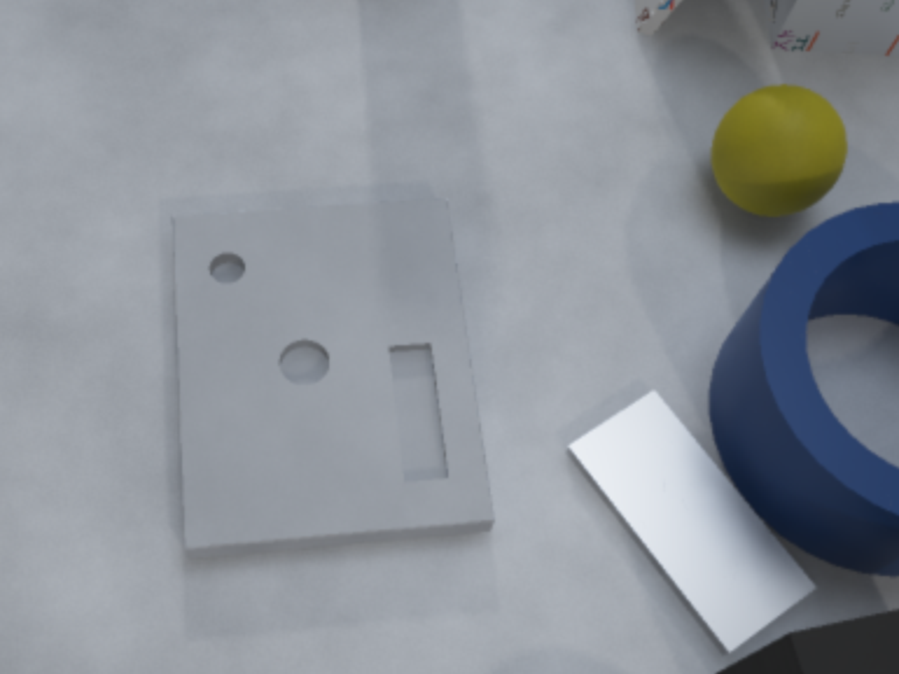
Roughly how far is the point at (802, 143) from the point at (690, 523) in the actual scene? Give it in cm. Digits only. 12.5
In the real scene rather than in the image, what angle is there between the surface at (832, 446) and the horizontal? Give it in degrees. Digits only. 0
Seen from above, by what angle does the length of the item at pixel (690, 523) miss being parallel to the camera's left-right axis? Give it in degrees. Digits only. 55
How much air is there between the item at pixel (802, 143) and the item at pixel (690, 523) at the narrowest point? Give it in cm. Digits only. 7.2
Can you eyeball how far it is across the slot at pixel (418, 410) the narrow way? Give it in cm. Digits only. 1.3
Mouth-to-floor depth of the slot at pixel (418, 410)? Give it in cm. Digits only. 0.4
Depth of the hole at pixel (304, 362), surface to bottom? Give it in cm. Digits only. 0.5
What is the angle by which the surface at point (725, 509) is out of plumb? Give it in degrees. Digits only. 90
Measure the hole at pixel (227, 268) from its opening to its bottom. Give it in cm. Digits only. 0.6
